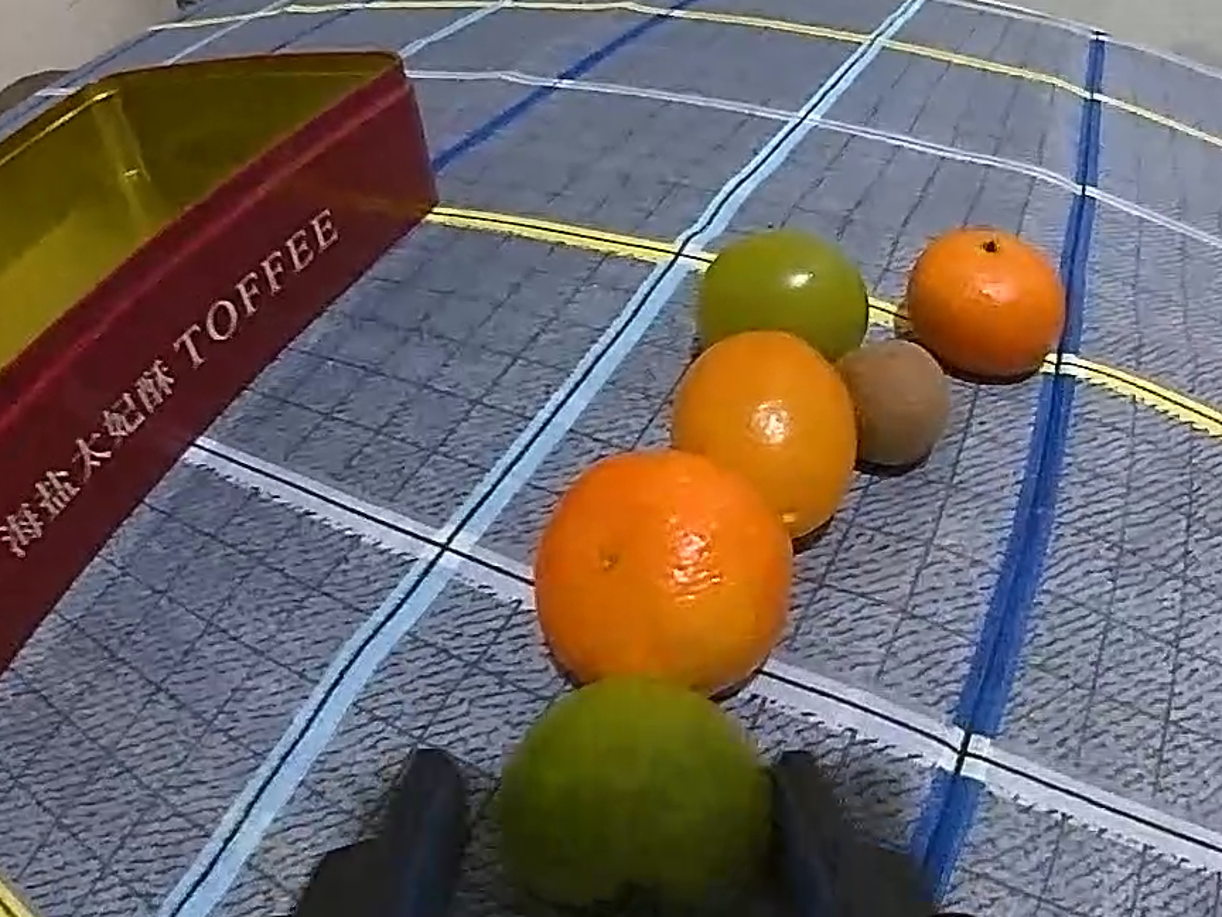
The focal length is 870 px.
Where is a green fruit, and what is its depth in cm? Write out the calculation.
Location: (792, 280)
Edges: (702, 280), (868, 301)
Apparent span = √((868 − 702)² + (301 − 280)²) = 167 px
True span ≈ 3.5 cm
Depth = focal length × true span / apparent span = 870 × 3.5 / 167 = 18.2 cm
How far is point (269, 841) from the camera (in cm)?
13.3
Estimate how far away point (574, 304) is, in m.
0.216
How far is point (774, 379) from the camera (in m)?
0.146
